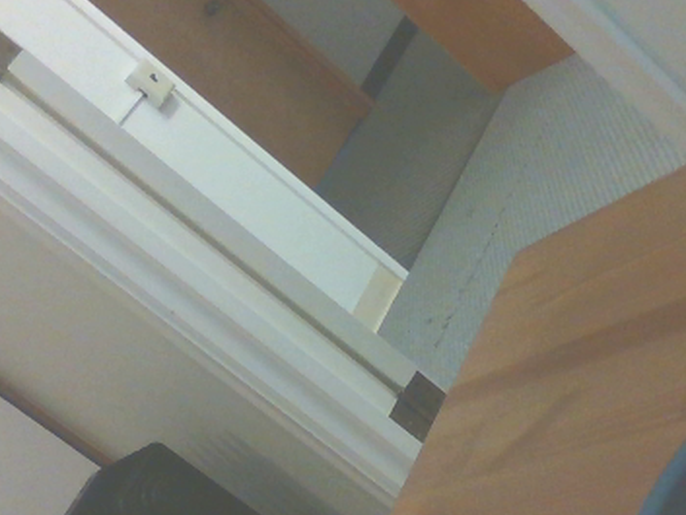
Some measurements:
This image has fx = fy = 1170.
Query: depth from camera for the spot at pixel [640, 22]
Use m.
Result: About 1.066 meters
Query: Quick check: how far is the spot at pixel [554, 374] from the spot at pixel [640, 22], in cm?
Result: About 48.5 centimeters
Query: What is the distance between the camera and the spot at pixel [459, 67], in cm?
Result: About 483.1 centimeters
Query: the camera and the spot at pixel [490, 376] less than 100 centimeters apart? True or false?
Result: True
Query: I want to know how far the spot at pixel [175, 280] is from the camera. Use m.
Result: About 1.755 meters
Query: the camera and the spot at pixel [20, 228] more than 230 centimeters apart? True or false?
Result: False
